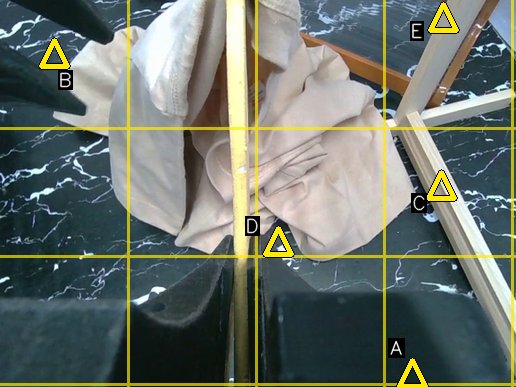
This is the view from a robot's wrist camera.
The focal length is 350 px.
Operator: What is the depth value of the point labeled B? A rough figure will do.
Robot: 20 inches
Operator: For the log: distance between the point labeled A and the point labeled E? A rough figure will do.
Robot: 12 inches
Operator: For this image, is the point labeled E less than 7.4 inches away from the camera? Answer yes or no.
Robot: No
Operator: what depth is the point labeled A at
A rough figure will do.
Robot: 1 inch
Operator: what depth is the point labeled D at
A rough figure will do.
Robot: 15 inches
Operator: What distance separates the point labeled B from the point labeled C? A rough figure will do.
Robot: 22 inches
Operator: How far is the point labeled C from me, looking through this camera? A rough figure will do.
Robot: 14 inches
